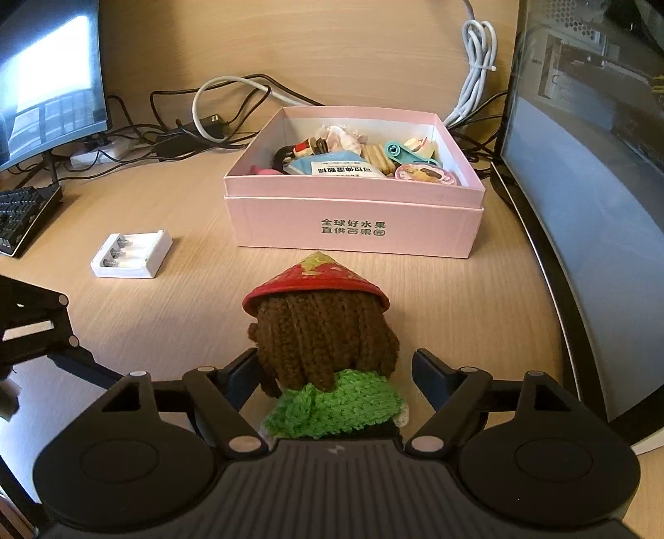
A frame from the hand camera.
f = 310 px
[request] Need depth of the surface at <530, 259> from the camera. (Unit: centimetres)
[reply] Depth: 25.4 cm.
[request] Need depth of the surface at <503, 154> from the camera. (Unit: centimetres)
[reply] Depth: 32.3 cm.
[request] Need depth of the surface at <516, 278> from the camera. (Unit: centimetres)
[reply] Depth: 23.6 cm.
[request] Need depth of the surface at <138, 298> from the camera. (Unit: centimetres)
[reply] Depth: 21.3 cm.
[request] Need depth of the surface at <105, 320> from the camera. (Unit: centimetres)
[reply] Depth: 19.6 cm.
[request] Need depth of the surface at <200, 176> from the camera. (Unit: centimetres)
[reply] Depth: 35.2 cm.
